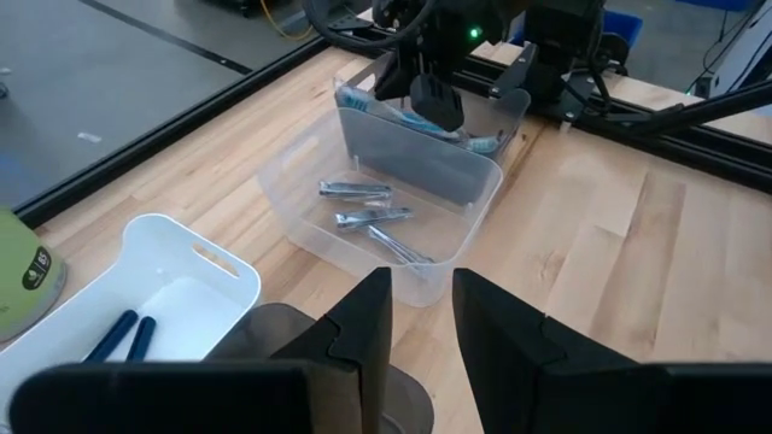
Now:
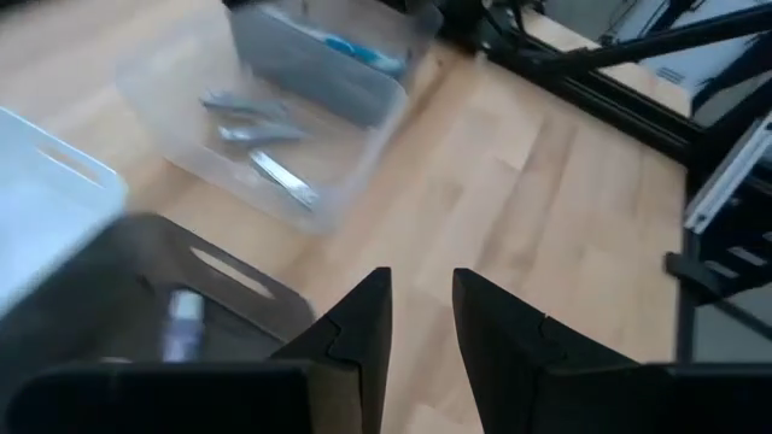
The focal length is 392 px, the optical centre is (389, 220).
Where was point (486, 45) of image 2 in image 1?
[570, 114]
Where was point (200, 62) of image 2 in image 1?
[316, 157]
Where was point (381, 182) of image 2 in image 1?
[482, 255]
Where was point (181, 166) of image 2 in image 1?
[304, 249]
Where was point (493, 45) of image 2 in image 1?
[577, 113]
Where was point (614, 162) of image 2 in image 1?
[736, 220]
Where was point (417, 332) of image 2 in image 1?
hidden
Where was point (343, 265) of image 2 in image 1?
[451, 339]
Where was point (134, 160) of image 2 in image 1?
[267, 246]
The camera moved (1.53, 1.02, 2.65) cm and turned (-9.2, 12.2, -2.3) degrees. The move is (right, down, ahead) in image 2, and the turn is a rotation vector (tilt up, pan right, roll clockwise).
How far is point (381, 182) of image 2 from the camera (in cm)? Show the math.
In image 1: (482, 255)
Lens distortion: small
Corrected for the turn = (482, 255) rotated by (9.2, -12.2, 2.3) degrees = (396, 194)
Shift in x = 396 - 381 = 15 px
Pixels from centre = 396 - 389 = 7 px
Depth = (focal length * move right - pixels from centre * move ahead) / shift = (392 * 1.53 - 7 * 2.65) / 15 = (599.76 - 18.55) / 15 = 581.21 / 15 = 38.7 cm
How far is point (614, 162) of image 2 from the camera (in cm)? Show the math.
In image 1: (736, 220)
Lens distortion: small
Corrected for the turn = (736, 220) rotated by (9.2, -12.2, 2.3) degrees = (612, 171)
Shift in y = 171 - 162 = 9 px, too small to triangulate
Depth by eye ≈ 48.7 cm
